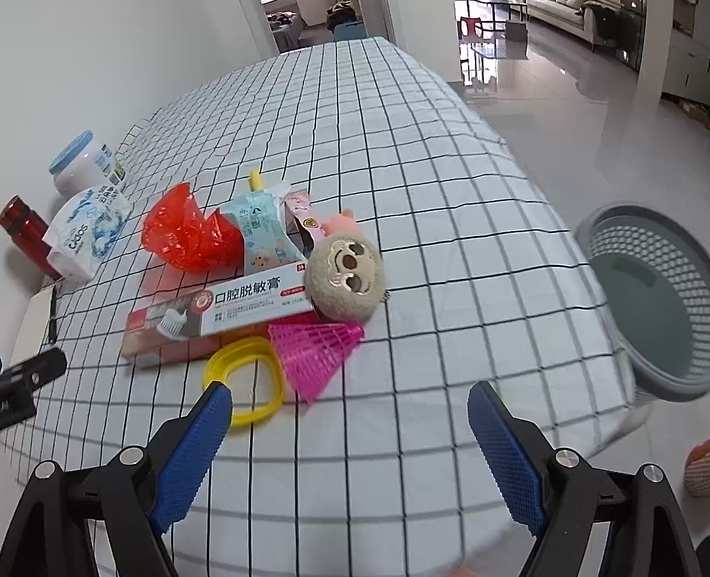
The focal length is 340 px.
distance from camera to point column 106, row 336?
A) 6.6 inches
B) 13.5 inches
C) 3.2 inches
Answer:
B
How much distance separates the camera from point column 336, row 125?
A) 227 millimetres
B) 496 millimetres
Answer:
B
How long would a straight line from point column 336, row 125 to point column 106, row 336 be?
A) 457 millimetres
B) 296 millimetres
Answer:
A
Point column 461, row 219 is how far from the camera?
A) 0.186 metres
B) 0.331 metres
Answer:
B
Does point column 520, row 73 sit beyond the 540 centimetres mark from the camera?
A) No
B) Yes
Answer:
A
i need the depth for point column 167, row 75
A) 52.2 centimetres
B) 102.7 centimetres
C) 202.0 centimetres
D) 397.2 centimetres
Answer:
B
